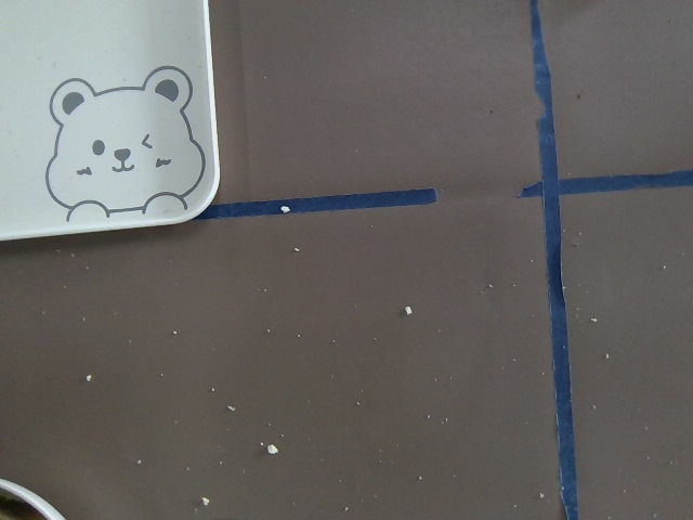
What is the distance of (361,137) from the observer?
33.4cm

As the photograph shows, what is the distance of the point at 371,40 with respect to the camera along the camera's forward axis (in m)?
0.336

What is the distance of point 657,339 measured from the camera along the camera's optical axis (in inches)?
12.25

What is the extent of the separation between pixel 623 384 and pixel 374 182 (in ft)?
0.663

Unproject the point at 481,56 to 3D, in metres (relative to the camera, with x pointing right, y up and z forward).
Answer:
(0.087, 0.132, 0.328)

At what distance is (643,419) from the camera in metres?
0.310

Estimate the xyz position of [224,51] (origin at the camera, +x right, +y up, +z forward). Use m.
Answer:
(-0.085, 0.143, 0.347)

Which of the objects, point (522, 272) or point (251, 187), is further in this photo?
point (251, 187)

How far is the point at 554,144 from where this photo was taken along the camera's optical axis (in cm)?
32.1

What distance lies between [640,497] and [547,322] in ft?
0.398

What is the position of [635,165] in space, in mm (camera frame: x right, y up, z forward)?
(181, 59, 316)

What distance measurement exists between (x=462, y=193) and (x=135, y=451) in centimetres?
28.1

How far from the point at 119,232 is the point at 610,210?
327 mm

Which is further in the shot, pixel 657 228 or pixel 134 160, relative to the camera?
pixel 134 160

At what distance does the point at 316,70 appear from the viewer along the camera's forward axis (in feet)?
1.114

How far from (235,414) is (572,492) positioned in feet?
0.725

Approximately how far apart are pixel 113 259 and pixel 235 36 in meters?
0.177

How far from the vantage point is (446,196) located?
327 mm

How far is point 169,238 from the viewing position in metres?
0.346

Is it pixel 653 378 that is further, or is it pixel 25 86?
pixel 25 86

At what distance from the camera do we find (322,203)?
0.335 m
